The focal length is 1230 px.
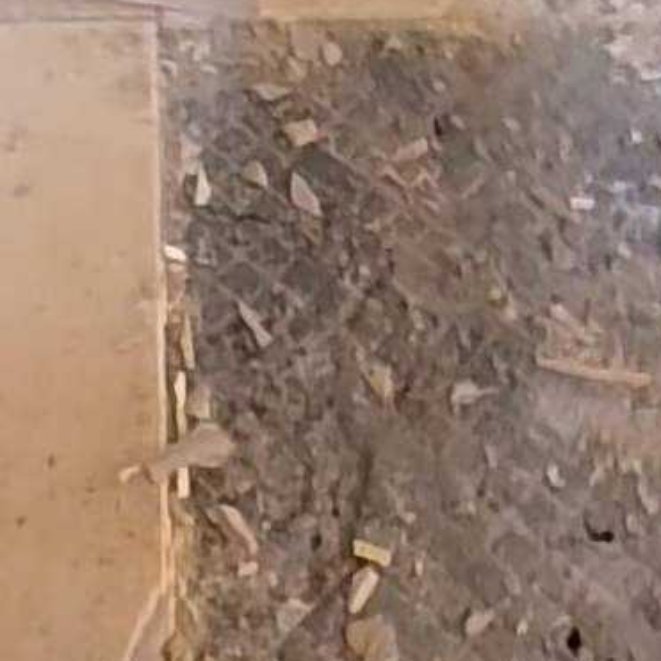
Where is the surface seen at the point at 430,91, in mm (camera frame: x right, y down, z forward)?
(61, -146, 754)

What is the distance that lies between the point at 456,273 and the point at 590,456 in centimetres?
12.5

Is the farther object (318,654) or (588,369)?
(588,369)

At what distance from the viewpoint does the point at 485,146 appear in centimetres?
73.7

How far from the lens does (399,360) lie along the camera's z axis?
2.173 feet

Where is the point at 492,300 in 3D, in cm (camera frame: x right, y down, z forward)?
(8.9, -1.7, 68.4)

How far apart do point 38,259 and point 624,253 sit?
12.95 inches

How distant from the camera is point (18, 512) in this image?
1.943ft

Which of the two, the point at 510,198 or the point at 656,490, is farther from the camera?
the point at 510,198

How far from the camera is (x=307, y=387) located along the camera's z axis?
0.651 metres

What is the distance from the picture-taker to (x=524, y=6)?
79.9 centimetres

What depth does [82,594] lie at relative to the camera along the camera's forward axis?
1.881 ft

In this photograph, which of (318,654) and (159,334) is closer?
(318,654)

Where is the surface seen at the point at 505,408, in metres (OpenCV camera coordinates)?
(0.091, 0.041, 0.652)

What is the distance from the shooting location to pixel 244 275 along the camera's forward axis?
67.8cm

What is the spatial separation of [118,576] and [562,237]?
315mm

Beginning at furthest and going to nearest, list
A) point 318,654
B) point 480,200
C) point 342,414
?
point 480,200 → point 342,414 → point 318,654

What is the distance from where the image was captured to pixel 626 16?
80.1 cm

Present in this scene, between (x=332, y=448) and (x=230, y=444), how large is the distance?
0.172ft

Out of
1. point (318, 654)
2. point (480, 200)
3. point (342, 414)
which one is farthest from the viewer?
point (480, 200)

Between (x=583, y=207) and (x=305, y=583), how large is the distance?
0.916ft

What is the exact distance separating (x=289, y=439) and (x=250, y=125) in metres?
0.205

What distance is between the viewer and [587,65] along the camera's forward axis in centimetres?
77.8
